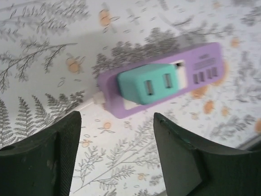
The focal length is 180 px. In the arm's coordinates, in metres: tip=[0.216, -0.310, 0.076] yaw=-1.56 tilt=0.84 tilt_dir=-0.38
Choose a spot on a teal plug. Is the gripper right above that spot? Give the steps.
Teal plug: at (150, 83)
Spot straight below the gripper: (99, 105)
Offset right in the picture ≈ 0.022 m
Offset up in the picture ≈ 0.027 m
Picture right, in the arm's axes = (cos(yaw), sin(yaw)) = (cos(-1.56), sin(-1.56)) = (0.011, -1.000)
Picture up, in the arm's axes = (-sin(yaw), cos(yaw)) = (1.000, 0.011)
Move = offset right × picture right + offset up × picture up = 0.022 × (0.011, -1.000) + 0.027 × (1.000, 0.011) = (0.027, -0.022) m
Target = tip + move = (0.216, -0.310) + (0.027, -0.022) = (0.243, -0.332) m
Distance to move = √(0.027² + (-0.022)²) = 0.035 m
Lined up (within 0.02 m)? 0.035 ≥ 0.02, so no
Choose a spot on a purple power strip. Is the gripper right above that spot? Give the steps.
Purple power strip: at (202, 66)
Spot straight below the gripper: (99, 105)
Offset right in the picture ≈ 0.123 m
Offset up in the picture ≈ 0.045 m
Picture right, in the arm's axes = (cos(yaw), sin(yaw)) = (cos(-1.56), sin(-1.56)) = (0.011, -1.000)
Picture up, in the arm's axes = (-sin(yaw), cos(yaw)) = (1.000, 0.011)
Move = offset right × picture right + offset up × picture up = 0.123 × (0.011, -1.000) + 0.045 × (1.000, 0.011) = (0.046, -0.123) m
Target = tip + move = (0.216, -0.310) + (0.046, -0.123) = (0.262, -0.433) m
Distance to move = √(0.046² + (-0.123)²) = 0.131 m
Lined up (within 0.02 m)? 0.131 ≥ 0.02, so no
